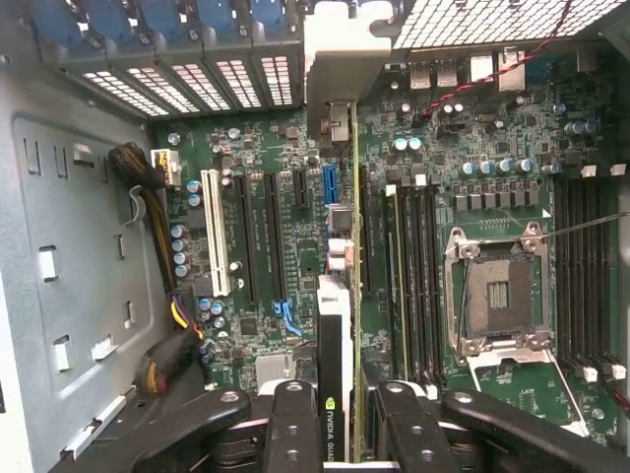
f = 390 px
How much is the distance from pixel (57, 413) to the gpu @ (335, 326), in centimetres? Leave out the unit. 12.0
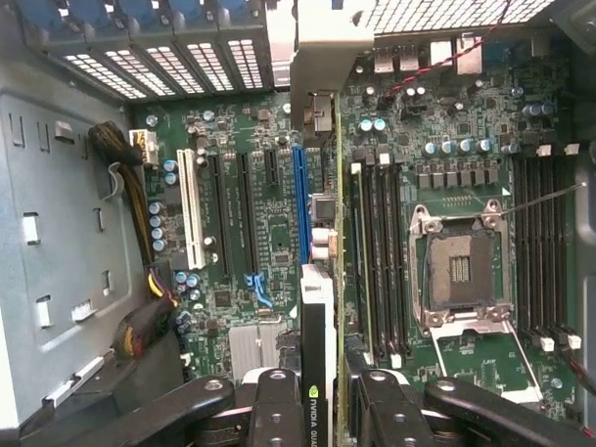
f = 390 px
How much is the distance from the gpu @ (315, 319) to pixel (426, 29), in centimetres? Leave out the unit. 21.0
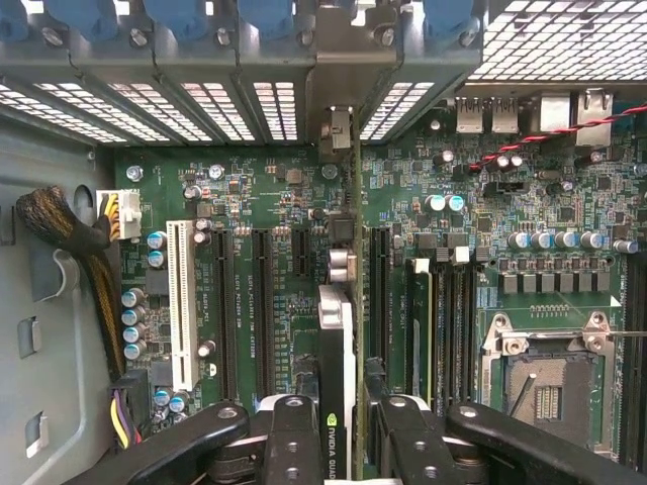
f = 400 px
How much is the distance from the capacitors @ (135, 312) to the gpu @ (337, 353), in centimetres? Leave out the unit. 12.1
